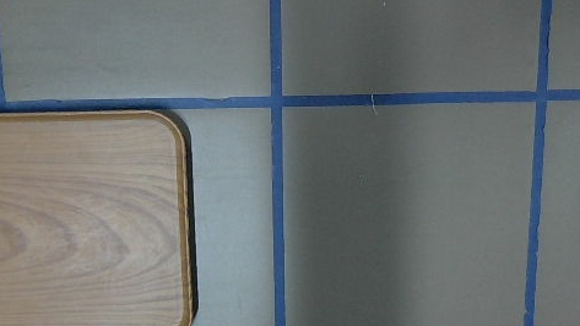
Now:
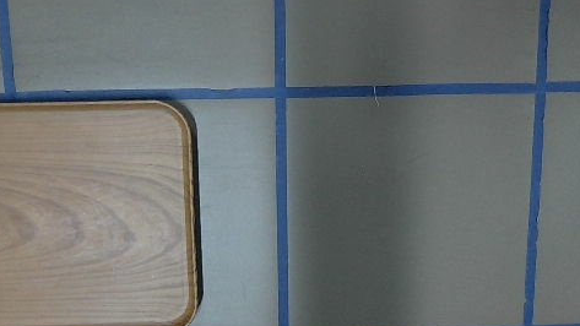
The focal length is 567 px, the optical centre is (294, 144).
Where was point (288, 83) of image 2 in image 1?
[285, 92]
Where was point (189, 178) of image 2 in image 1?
[183, 189]
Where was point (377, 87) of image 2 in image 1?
[375, 96]
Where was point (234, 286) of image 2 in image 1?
[230, 298]
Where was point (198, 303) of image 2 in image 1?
[193, 315]
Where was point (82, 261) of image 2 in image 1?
[75, 274]
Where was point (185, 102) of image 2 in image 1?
[179, 111]
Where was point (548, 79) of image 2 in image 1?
[549, 87]
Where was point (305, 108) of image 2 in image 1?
[302, 117]
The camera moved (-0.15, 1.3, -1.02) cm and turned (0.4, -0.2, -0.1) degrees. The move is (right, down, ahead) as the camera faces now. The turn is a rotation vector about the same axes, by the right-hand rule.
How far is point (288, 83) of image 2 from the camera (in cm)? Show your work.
Same point in image 1: (285, 92)
Lens distortion: small
With the camera's turn undone = (285, 92) rotated by (-0.4, 0.2, 0.1) degrees = (287, 96)
Parallax in y = 96 − 83 = 13 px
Pixels from centre = 96 − 144 = -48 px
Depth = (focal length × move down − pixels from centre × move ahead) ÷ parallax = (567 × 1.3 − (-48) × (-1.02)) ÷ 13 = (737.1 − 48.96) ÷ 13 = 688.14 ÷ 13 = 52.9 cm
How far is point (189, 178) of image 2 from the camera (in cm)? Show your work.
Same point in image 1: (183, 189)
Lens distortion: small
With the camera's turn undone = (183, 189) rotated by (-0.4, 0.2, 0.1) degrees = (185, 193)
Parallax in y = 193 − 178 = 15 px
Pixels from centre = 193 − 144 = 49 px
Depth = (focal length × move down − pixels from centre × move ahead) ÷ parallax = (567 × 1.3 − 49 × (-1.02)) ÷ 15 = (737.1 − (-49.98)) ÷ 15 = 787.08 ÷ 15 = 52.5 cm
